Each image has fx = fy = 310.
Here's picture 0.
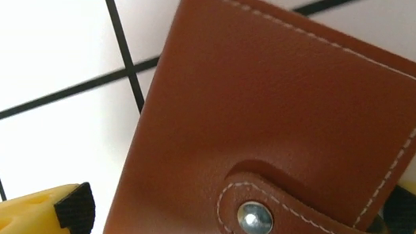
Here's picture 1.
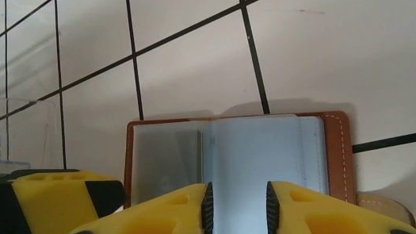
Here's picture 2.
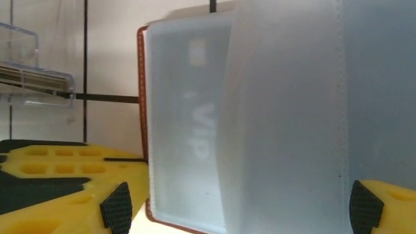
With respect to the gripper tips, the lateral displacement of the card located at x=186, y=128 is 23 mm left.
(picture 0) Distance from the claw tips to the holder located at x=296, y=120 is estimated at 33 mm.
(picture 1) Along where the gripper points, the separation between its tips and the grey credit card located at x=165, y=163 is 89 mm.
